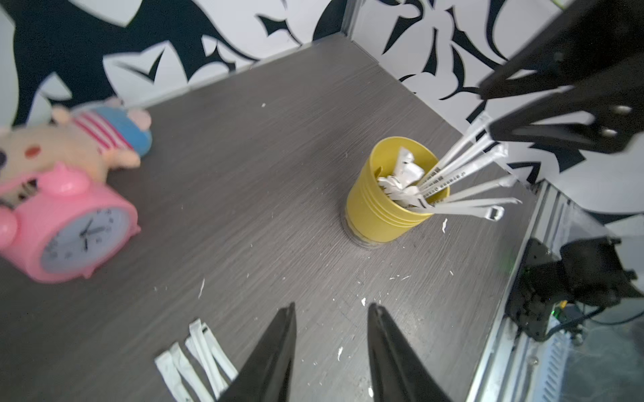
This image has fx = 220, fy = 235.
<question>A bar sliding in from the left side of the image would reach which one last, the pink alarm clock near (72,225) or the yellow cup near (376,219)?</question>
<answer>the yellow cup</answer>
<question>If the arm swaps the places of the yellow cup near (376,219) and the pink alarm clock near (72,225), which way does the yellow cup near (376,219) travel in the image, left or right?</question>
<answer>left</answer>
